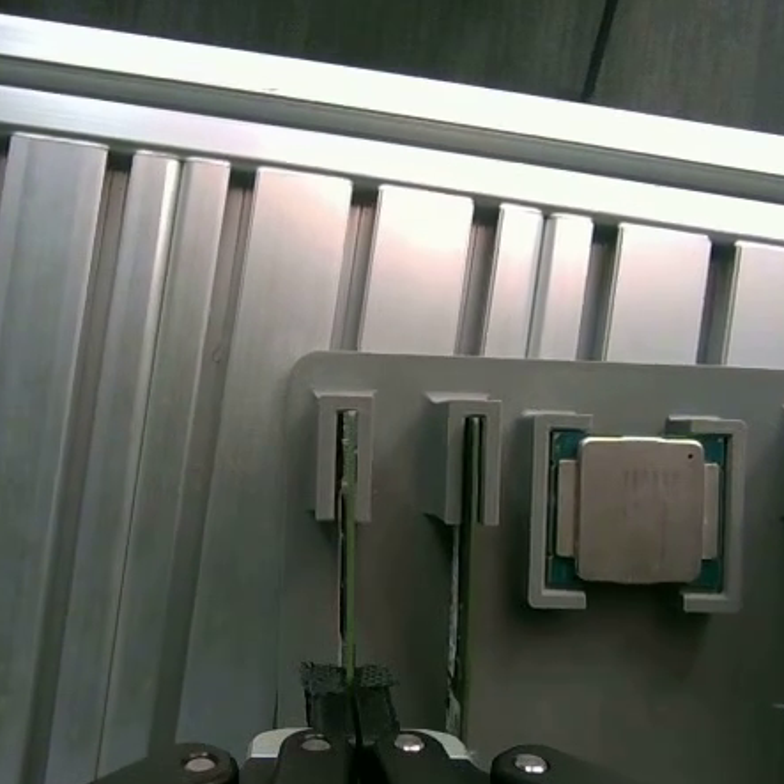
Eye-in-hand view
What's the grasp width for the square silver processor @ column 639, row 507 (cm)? 3.8 centimetres
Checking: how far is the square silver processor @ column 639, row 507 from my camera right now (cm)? 20.6 centimetres
